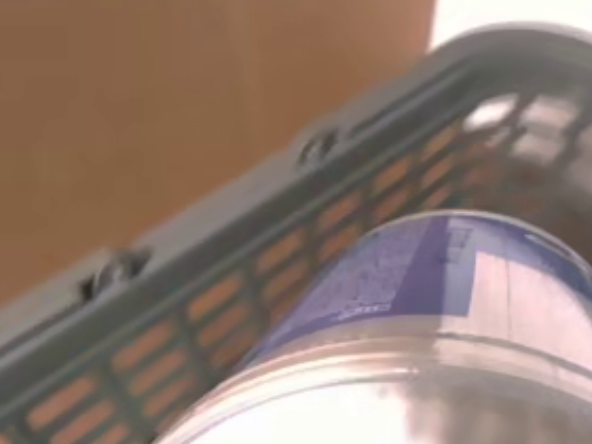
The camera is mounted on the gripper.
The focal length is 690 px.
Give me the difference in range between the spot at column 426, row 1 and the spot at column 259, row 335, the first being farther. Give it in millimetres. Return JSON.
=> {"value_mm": 285}
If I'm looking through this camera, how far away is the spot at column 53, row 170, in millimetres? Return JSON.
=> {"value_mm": 479}
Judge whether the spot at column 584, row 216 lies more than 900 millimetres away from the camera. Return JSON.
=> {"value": false}
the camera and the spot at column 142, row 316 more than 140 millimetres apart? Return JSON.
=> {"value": true}
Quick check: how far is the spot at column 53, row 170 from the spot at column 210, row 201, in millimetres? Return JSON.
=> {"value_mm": 229}
